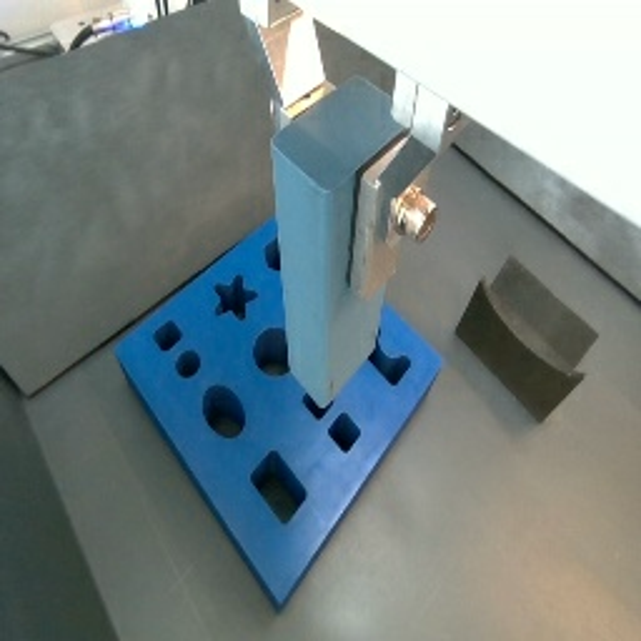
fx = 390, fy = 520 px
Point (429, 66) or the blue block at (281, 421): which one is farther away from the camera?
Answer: The blue block at (281, 421) is further away.
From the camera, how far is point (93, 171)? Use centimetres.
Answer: Point (93, 171) sits about 40.4 cm away.
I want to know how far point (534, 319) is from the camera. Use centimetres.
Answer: Looks like 47.8 cm.
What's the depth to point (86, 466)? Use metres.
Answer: 0.365 m or so.
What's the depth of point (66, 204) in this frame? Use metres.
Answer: I'd say 0.392 m.
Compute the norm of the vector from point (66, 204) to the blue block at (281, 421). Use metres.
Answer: About 0.274 m, straight-line.
